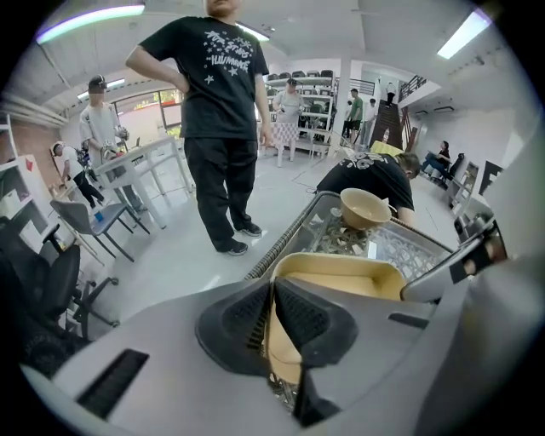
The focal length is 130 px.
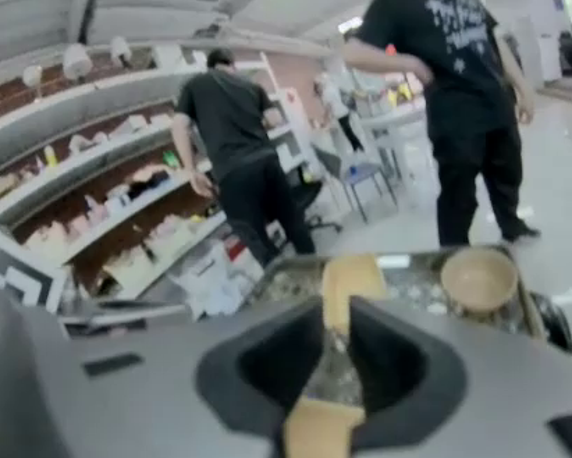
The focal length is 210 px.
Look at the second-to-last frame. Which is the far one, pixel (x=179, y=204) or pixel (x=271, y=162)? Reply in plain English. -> That would be pixel (x=271, y=162).
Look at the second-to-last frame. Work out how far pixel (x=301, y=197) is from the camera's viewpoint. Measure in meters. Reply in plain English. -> That's 1.5 metres.
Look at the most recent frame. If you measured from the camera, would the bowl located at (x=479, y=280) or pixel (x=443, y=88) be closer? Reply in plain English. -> The bowl located at (x=479, y=280) sits closer.
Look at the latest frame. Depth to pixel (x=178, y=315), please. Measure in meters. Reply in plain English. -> I'd estimate 0.2 metres.
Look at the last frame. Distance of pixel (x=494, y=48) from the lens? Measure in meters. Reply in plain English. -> About 0.3 metres from the camera.
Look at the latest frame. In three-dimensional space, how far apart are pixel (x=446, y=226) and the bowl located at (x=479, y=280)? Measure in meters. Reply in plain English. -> 0.6 metres
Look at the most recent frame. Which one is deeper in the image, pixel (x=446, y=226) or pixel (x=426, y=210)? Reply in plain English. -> pixel (x=426, y=210)
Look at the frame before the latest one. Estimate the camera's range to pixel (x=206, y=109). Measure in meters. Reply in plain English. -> 0.4 metres from the camera.
